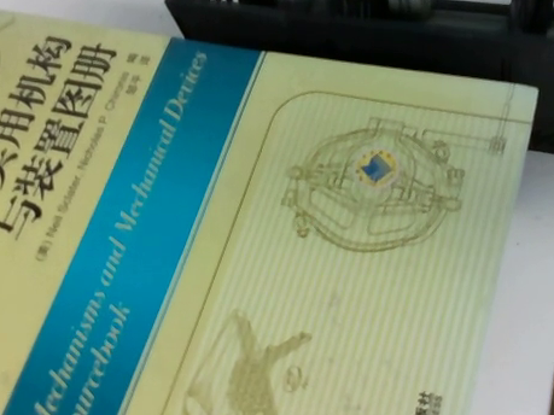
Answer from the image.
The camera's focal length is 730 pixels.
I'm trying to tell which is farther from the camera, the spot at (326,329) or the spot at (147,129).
The spot at (147,129)
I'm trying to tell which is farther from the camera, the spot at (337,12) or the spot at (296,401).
The spot at (337,12)
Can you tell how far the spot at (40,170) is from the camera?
0.302 m
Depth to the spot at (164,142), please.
0.295 m
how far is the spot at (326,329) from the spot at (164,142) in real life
0.102 m
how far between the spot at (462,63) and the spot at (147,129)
0.138 m
